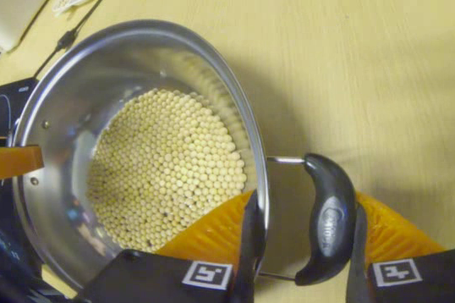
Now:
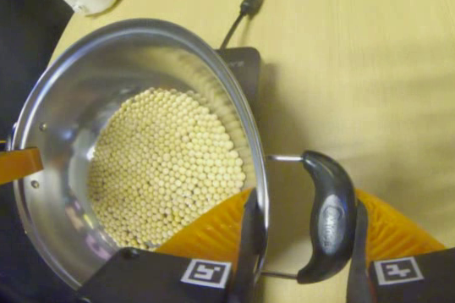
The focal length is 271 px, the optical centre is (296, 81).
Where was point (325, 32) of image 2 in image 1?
hidden
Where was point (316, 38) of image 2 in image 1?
hidden
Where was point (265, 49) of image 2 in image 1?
hidden
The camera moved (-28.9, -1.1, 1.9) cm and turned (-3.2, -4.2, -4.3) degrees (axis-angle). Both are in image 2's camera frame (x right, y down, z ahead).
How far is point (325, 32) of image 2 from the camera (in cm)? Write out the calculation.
Same point in image 1: hidden, so can't triangulate
Depth ≈ 30.2 cm
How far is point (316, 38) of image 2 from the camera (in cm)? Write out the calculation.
Same point in image 1: hidden, so can't triangulate
Depth ≈ 30.0 cm
